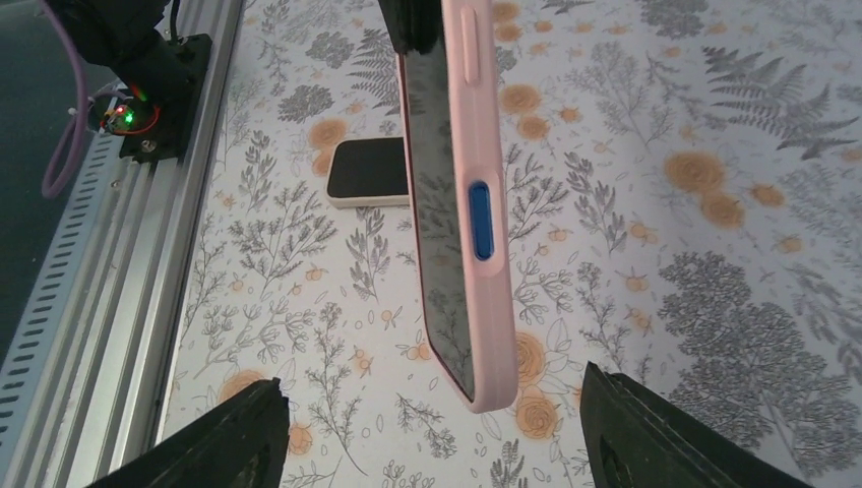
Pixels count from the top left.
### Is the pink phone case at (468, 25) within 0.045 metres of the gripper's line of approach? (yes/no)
No.

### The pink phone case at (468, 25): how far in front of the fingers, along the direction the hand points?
4.3 centimetres.

